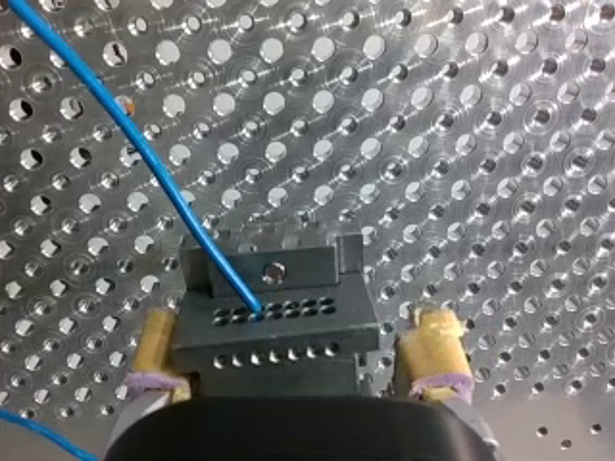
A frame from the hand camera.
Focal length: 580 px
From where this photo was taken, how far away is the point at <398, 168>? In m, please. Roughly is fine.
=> About 0.25 meters
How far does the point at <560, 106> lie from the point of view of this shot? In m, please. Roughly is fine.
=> About 0.24 meters
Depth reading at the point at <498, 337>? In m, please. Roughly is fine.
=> About 0.29 meters
